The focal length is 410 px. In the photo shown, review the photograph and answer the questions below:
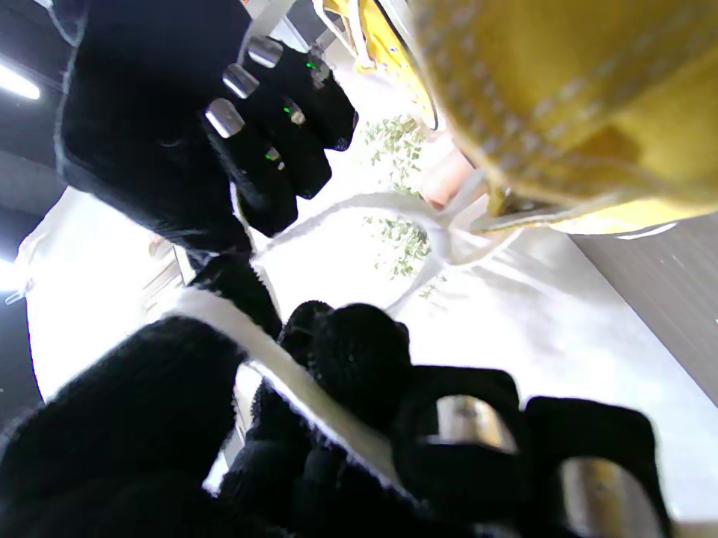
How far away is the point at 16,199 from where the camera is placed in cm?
237.8

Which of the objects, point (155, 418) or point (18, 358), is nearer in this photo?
point (155, 418)

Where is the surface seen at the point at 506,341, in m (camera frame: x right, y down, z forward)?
(0.173, 0.086, 0.473)

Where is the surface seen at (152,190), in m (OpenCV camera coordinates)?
(-0.076, -0.029, 0.151)

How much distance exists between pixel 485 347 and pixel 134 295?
26.30 inches

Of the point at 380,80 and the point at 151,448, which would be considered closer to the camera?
the point at 151,448

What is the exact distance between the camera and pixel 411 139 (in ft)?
1.960

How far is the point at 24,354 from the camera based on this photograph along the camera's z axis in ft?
7.220

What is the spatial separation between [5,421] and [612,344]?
2.607m

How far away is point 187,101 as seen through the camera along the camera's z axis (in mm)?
151

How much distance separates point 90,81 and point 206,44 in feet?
0.132

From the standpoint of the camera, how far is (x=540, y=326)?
1.500 feet

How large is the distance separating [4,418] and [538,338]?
99.95 inches

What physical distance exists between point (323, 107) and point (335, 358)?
0.117 metres

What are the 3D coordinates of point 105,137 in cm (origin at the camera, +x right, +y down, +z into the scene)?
(-8.4, -4.3, 13.8)

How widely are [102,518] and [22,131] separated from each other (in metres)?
3.142

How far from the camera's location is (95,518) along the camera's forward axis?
47mm

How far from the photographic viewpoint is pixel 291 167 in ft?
0.526

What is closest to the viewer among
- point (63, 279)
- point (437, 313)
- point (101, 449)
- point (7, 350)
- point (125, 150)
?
point (101, 449)

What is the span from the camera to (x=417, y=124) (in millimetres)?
599

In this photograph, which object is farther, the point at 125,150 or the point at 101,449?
the point at 125,150

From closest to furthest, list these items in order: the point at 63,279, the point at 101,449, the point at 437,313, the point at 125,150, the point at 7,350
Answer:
1. the point at 101,449
2. the point at 125,150
3. the point at 437,313
4. the point at 63,279
5. the point at 7,350

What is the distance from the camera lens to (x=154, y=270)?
0.783 m
